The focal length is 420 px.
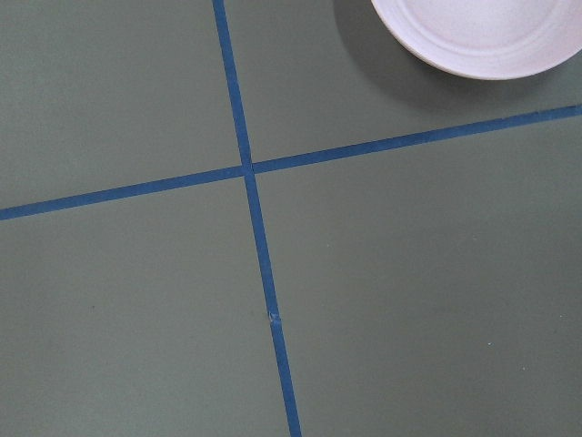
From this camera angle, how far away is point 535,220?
0.38m

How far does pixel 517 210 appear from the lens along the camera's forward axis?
38.4 centimetres

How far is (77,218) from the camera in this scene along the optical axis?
0.39 meters

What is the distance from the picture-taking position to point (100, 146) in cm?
38.9

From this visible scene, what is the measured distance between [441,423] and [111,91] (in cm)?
42.8

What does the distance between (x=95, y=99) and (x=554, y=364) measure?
0.48 m

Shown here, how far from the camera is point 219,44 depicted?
38.9cm

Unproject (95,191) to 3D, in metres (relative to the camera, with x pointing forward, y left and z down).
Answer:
(0.388, 0.179, -0.027)

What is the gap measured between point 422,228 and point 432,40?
16.8 centimetres

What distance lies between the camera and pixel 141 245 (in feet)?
1.27

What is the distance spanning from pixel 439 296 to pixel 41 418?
38.1 centimetres

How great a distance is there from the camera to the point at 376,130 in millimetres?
386

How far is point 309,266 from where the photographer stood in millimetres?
386

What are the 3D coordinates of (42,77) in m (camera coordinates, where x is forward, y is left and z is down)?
(0.390, 0.231, -0.132)

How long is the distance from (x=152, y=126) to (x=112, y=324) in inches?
7.29

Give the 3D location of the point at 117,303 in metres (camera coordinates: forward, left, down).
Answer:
(0.387, 0.159, 0.075)

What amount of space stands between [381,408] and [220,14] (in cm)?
38.9

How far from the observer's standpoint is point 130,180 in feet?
1.27
